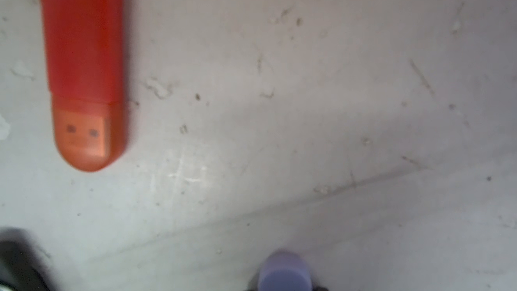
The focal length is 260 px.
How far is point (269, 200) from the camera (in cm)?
8.6
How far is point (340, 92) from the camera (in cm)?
7.5
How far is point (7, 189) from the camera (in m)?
0.09
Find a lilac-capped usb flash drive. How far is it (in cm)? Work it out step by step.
Pixel: (282, 274)
Opposite edges: (257, 280), (312, 281)
Apparent span = √((312 - 257)² + (281 - 280)²) = 55 px
Real span ≈ 1.8 cm
Depth = focal length · real span / apparent span = 260 · 1.8 / 55 = 8.5 cm
